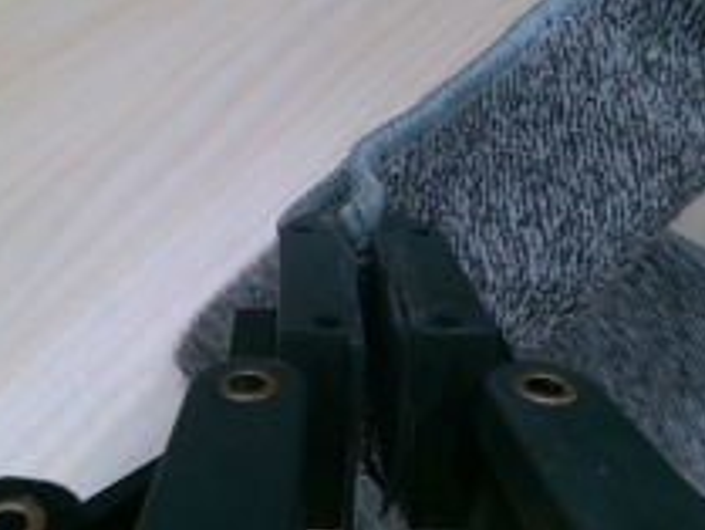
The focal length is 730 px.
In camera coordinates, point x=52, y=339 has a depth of 19.8 cm.
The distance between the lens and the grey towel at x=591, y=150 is 11.2 cm.
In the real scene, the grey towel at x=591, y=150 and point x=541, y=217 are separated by 1.4 cm, point to point.
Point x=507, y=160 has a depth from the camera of 10.8 cm.
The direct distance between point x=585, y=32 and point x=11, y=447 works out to 16.2 cm.
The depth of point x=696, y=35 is 12.9 cm.
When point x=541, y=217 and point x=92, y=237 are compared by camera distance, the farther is point x=92, y=237.
